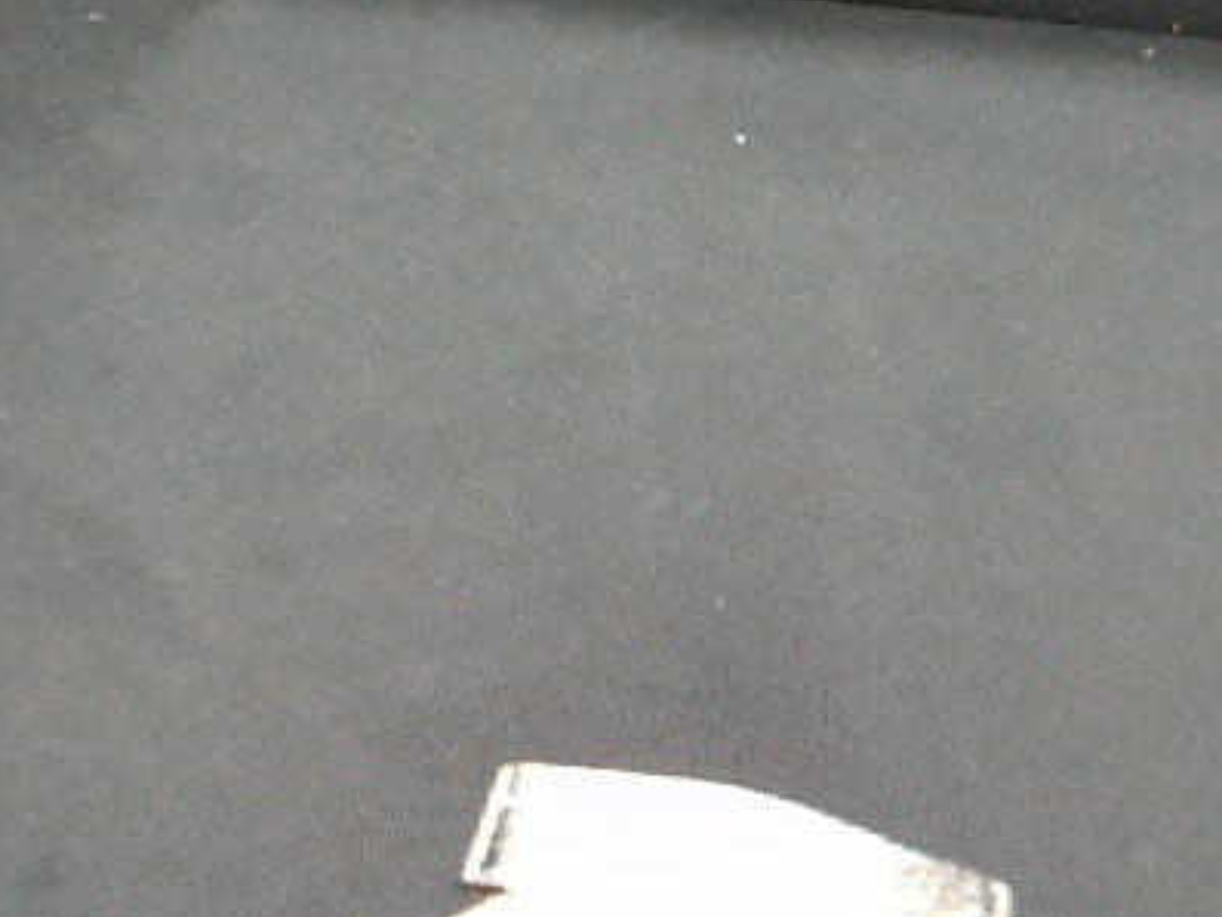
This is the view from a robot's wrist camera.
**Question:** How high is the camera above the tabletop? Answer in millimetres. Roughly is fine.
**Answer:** It's 439 mm up.

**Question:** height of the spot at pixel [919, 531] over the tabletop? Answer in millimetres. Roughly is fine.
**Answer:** It's 0 mm up.

